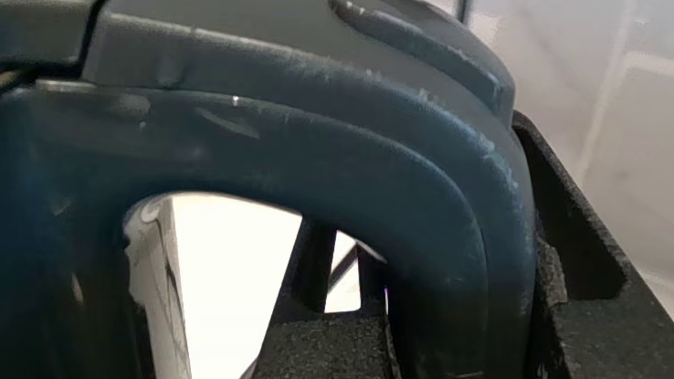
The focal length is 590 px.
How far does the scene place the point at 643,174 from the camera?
0.30 metres

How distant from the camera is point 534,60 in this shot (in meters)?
0.31

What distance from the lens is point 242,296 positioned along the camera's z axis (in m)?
0.35

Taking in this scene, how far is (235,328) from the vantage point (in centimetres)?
32.7

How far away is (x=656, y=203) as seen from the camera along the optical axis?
306 mm

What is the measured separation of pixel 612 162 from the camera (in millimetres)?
309

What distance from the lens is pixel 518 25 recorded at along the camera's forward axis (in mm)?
303

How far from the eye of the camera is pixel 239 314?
0.34 metres

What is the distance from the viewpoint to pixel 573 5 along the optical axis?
0.28m
